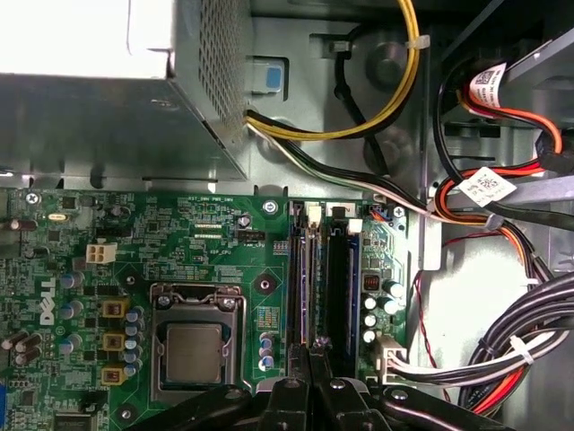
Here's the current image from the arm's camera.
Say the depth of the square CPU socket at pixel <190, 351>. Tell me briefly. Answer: Estimated at 19.3 cm.
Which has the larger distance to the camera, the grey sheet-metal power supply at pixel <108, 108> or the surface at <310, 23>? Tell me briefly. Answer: The surface at <310, 23> is farther.
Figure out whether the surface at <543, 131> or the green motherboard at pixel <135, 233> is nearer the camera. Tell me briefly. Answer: the surface at <543, 131>
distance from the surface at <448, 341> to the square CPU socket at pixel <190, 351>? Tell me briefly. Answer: ~15.4 cm
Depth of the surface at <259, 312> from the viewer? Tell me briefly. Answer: 20.0 cm or so.
